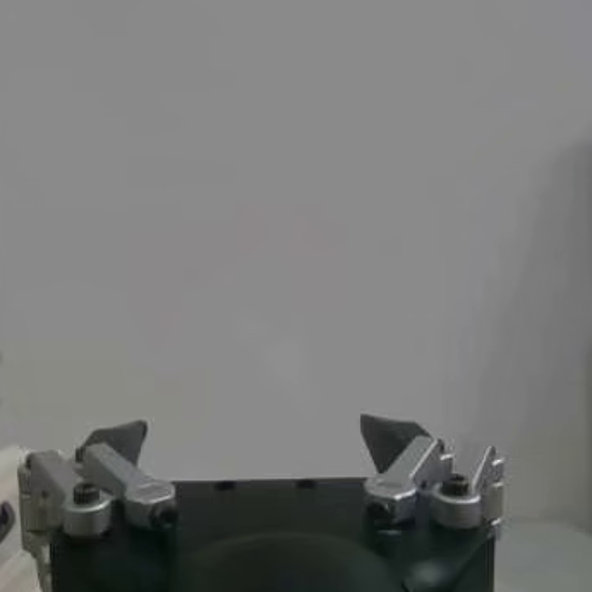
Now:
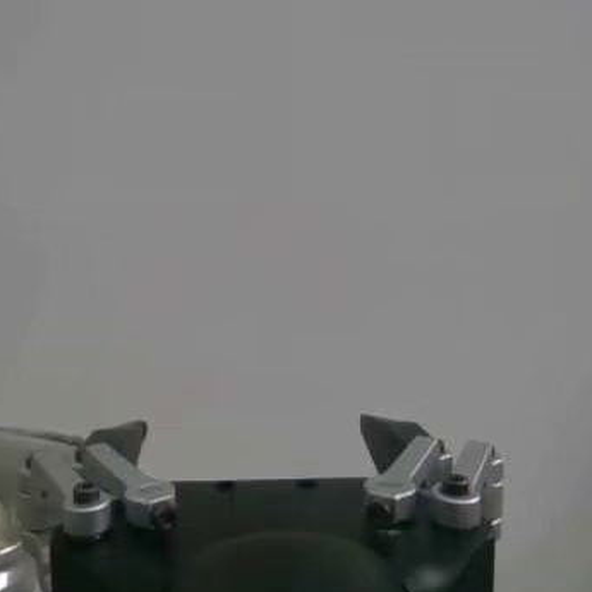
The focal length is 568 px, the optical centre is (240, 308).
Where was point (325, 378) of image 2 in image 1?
[224, 331]
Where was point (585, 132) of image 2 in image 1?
[435, 82]
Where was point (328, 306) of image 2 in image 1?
[220, 261]
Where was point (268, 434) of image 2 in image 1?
[175, 394]
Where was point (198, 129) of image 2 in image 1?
[77, 102]
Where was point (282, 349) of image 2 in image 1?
[180, 308]
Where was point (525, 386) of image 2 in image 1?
[410, 318]
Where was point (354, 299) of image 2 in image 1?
[244, 252]
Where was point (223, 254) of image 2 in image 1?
[114, 222]
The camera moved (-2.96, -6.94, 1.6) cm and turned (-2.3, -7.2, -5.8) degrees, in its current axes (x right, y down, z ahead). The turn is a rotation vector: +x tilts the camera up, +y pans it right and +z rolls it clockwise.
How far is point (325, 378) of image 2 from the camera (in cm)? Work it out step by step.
Match in image 1: (224, 331)
Lens distortion: small
Without the rotation = (224, 331) rotated by (2.3, 7.2, 5.8) degrees = (294, 310)
Disparity in y = 310 - 378 = -68 px
Pixels from centre = 310 - 308 = 2 px
Depth = (focal length * move down - pixels from centre * move ahead) / disparity = (568 * (-6.94) - 2 * 1.6) / (-68) = (-3941.92 - 3.2) / (-68) = -3945.12 / (-68) = 58.0 cm
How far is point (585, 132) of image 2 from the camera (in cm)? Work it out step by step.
Match in image 1: (435, 82)
Lens distortion: small
Without the rotation = (435, 82) rotated by (2.3, 7.2, 5.8) degrees = (548, 68)
Disparity in y = 68 - 132 = -64 px
Pixels from centre = 68 - 308 = -240 px
Depth = (focal length * move down - pixels from centre * move ahead) / disparity = (568 * (-6.94) - (-240) * 1.6) / (-64) = (-3941.92 - (-384)) / (-64) = -3557.92 / (-64) = 55.6 cm
